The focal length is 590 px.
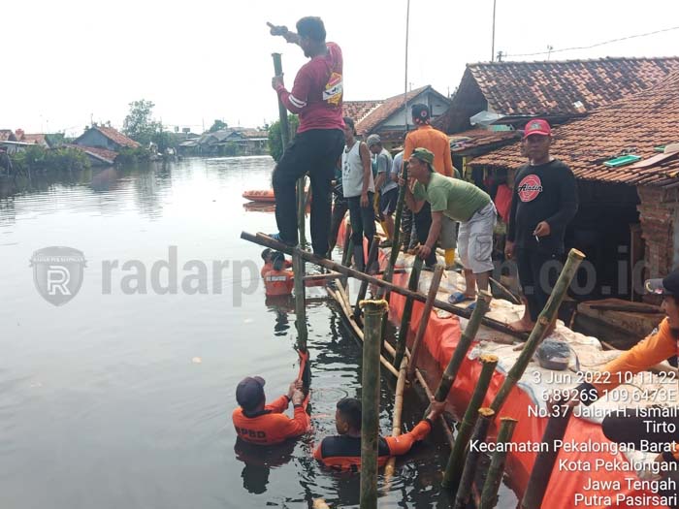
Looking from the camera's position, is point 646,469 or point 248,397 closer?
point 646,469

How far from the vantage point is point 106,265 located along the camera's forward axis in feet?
51.2

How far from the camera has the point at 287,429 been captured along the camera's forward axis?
545 cm

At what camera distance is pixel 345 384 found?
728 centimetres

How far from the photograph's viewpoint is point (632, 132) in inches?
372

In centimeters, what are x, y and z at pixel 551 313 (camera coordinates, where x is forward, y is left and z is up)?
(376, -136, -38)

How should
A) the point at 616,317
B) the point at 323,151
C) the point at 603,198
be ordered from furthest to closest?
the point at 603,198
the point at 616,317
the point at 323,151

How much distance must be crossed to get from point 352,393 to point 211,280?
23.3 ft

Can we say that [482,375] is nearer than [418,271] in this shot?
Yes

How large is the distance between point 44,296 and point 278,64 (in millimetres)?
8814

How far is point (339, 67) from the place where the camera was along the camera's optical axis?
18.9ft

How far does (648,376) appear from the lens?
14.5ft

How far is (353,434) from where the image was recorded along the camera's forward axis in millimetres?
4914

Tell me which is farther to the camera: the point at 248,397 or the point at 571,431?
the point at 248,397

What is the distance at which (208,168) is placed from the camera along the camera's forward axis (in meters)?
60.7

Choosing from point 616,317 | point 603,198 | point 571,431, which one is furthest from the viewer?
point 603,198

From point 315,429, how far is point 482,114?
972cm

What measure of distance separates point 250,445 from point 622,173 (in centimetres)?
564

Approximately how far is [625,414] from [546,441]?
1.47ft

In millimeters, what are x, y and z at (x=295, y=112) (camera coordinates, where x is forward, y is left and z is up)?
(5625, 424, 1360)

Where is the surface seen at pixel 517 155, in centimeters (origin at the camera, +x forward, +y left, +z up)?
(1076, -327, 182)

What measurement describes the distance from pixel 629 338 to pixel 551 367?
12.1 ft

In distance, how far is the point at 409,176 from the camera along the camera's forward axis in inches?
272
